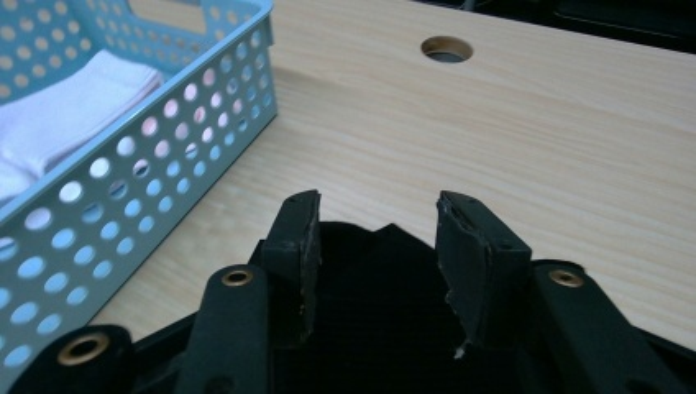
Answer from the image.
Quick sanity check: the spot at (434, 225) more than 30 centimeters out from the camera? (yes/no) no
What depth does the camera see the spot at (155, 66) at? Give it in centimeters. 31.4 centimeters
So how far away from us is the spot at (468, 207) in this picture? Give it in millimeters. 92 millimeters
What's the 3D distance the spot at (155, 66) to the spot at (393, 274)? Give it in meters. 0.278 meters
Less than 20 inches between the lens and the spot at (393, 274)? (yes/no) yes
